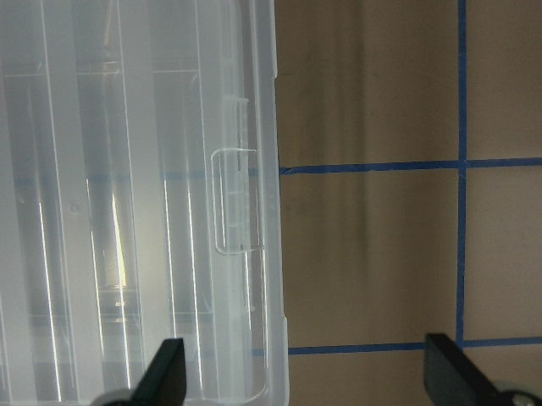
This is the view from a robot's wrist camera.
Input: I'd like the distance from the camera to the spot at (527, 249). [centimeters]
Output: 51.3 cm
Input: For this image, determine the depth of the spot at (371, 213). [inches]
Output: 20.0 in
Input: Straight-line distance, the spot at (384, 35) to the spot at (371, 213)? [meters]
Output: 0.222 m
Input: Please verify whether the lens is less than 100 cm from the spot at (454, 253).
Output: yes
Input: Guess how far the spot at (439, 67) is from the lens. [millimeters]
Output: 488 mm
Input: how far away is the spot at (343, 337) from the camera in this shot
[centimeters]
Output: 52.7 cm
